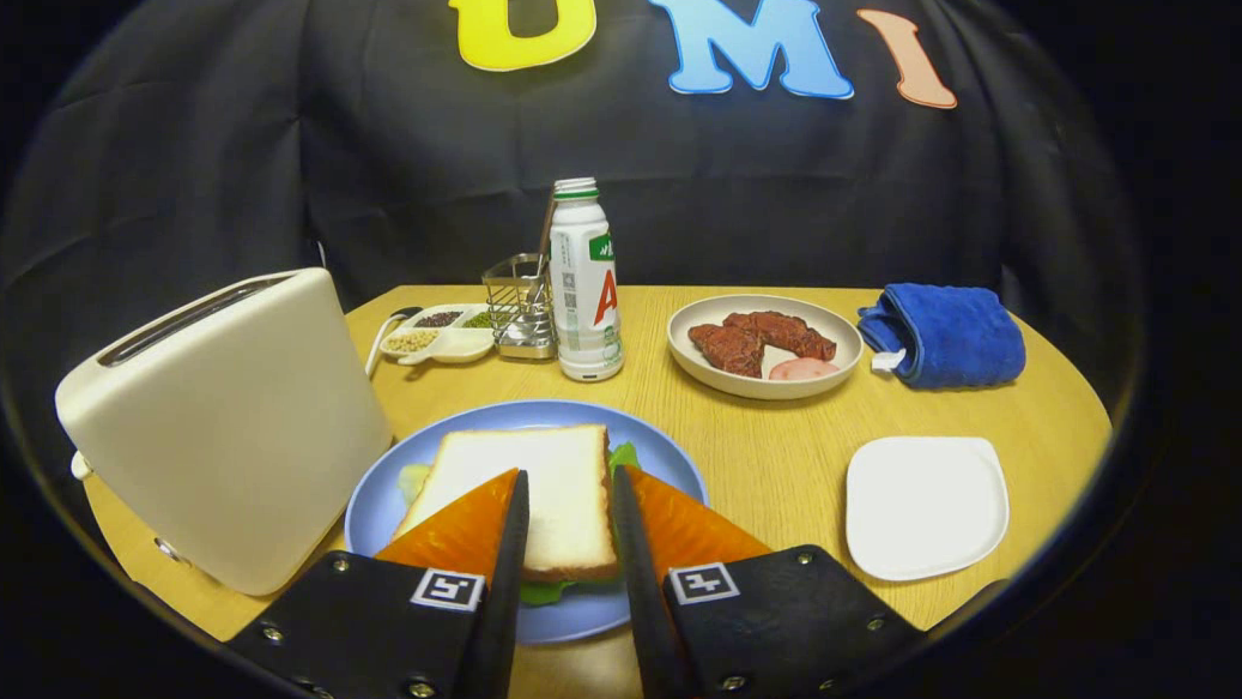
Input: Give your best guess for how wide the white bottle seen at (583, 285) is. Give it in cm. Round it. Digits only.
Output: 6
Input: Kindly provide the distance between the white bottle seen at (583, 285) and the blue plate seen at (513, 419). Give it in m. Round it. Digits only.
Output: 0.13
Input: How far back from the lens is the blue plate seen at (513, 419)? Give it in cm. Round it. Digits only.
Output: 27
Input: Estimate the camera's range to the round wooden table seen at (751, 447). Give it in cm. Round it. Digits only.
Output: 24
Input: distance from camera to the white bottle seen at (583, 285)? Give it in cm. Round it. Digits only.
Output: 32
